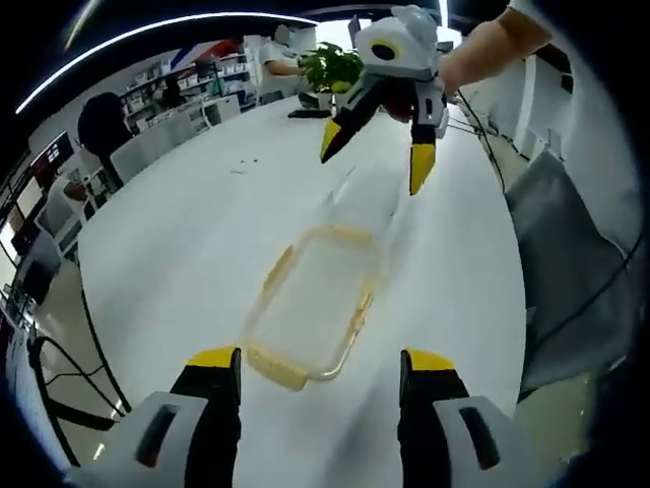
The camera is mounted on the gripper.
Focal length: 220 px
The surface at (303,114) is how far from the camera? 73.5 centimetres
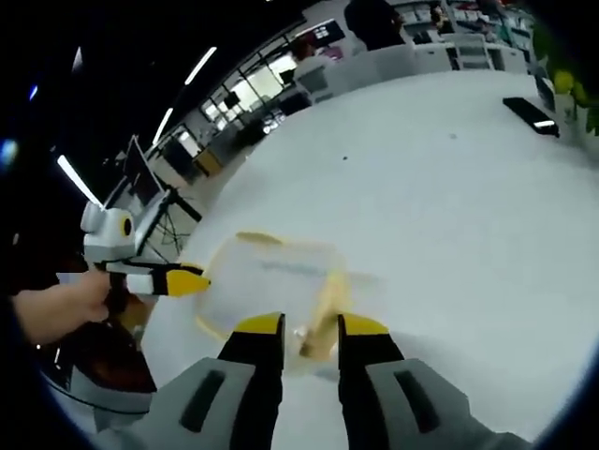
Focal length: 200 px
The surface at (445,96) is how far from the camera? 33.6 centimetres
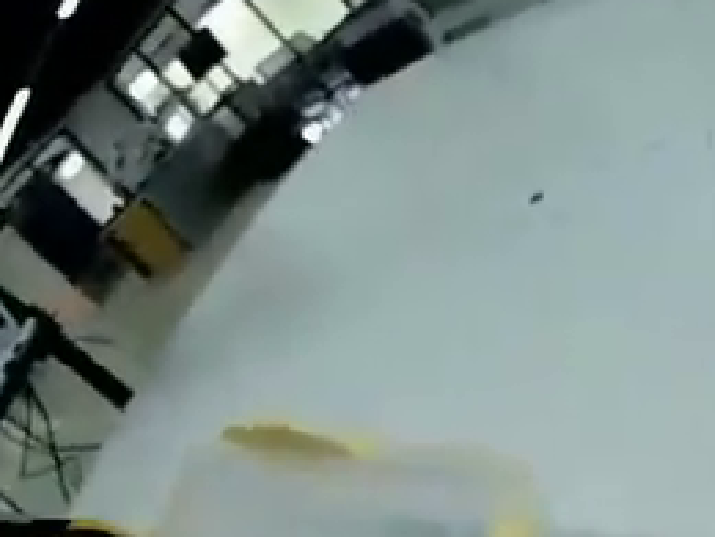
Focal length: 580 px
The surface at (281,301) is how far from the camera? 51.8 centimetres
